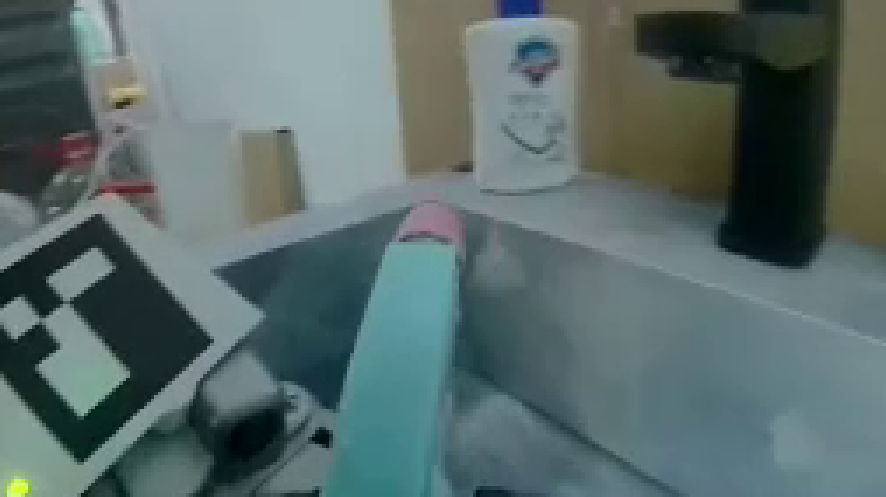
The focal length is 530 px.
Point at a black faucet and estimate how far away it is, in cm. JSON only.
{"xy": [772, 47], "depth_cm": 13.8}
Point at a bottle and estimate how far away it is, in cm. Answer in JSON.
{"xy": [523, 57], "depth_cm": 32.6}
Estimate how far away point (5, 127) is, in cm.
96.8
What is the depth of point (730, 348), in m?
0.215
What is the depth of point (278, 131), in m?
0.939
